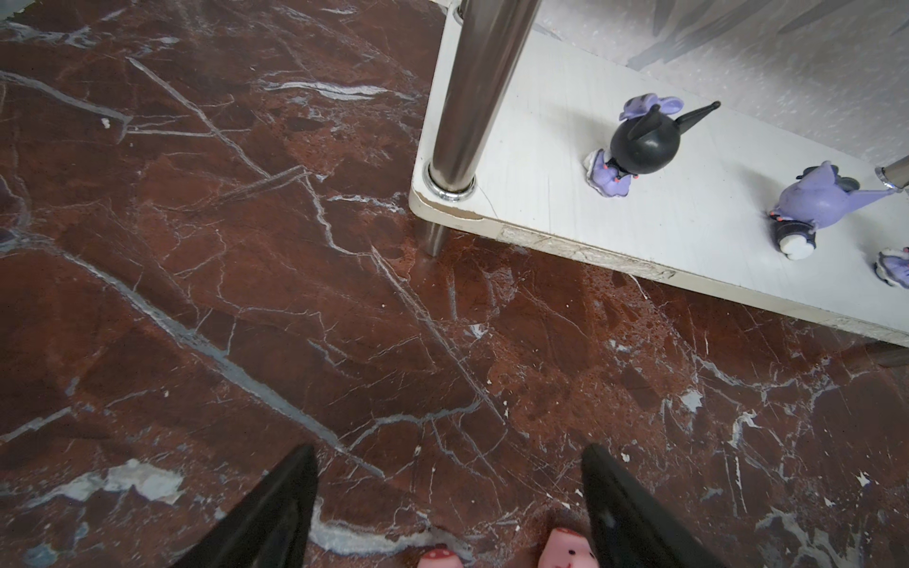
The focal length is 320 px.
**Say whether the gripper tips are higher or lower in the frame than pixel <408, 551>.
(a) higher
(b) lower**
a

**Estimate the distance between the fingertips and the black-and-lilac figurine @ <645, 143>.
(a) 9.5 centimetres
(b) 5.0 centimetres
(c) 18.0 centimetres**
c

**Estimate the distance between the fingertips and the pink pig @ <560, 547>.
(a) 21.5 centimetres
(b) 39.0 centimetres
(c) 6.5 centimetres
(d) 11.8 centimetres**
d

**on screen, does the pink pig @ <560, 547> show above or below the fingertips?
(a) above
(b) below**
b

